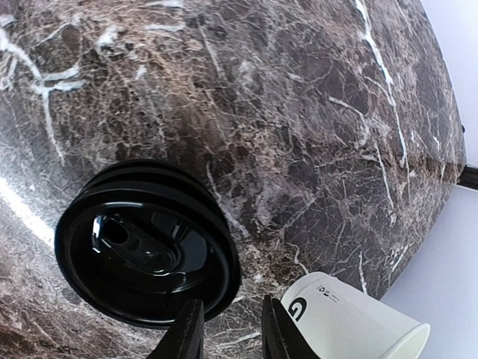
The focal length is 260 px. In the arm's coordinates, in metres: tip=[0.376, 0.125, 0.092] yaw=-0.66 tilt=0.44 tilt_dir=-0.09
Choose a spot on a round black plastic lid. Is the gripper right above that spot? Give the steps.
Round black plastic lid: pixel (145, 246)
Spot straight below the gripper: (213, 278)
Error right in the image: about -0.029 m
Error up in the image: about 0.015 m
Image right, in the arm's axes = (cos(yaw), sin(yaw)) = (cos(-0.66), sin(-0.66)) = (0.790, -0.613)
Image up, in the arm's axes = (-sin(yaw), cos(yaw)) = (0.613, 0.790)
Move = error right * image right + error up * image up = -0.029 * (0.790, -0.613) + 0.015 * (0.613, 0.790) = (-0.014, 0.030) m
New position = tip + move = (0.376, 0.125) + (-0.014, 0.030) = (0.362, 0.155) m
Length of the move = sqrt((-0.014)^2 + 0.030^2) = 0.033 m
Lined up (within 0.02 m)? 0.033 >= 0.02, so no
